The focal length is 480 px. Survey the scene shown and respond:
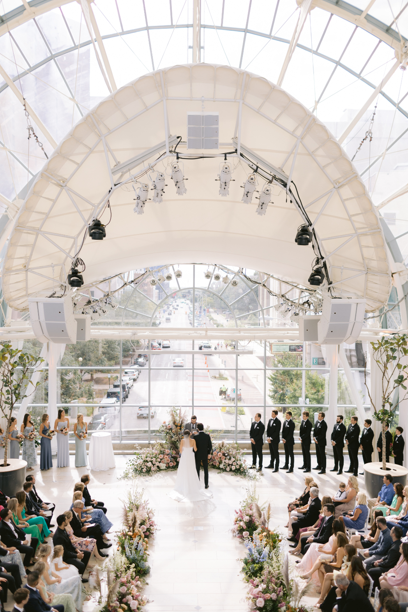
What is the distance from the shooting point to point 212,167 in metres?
8.70

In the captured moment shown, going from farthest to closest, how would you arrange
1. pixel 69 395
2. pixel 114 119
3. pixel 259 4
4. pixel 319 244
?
pixel 69 395 → pixel 259 4 → pixel 319 244 → pixel 114 119

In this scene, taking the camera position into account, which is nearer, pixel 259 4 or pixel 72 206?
pixel 72 206

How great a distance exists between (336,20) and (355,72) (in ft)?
4.40

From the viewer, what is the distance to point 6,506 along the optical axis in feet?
26.0

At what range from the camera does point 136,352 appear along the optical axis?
15.8 meters

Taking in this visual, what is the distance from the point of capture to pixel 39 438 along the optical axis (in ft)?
49.2

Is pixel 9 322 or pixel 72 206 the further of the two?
pixel 9 322

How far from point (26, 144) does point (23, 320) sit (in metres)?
5.87

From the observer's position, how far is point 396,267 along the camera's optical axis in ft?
45.2

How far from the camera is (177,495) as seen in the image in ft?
35.6

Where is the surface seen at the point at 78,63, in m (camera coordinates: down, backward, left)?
(-6.03, -11.83, 3.13)

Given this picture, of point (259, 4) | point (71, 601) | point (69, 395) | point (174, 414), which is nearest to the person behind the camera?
point (71, 601)

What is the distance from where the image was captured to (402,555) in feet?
20.2

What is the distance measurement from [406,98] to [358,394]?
8.59 metres

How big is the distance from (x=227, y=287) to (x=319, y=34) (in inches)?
323

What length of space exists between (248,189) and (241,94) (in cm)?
144

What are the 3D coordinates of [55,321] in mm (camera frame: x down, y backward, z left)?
(266, -8429, 2624)

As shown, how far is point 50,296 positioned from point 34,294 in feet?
2.46

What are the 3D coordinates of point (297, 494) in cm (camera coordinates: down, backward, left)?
(435, -1099, -215)

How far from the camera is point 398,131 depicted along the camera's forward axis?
41.1 feet

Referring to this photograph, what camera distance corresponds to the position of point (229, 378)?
54.2 ft
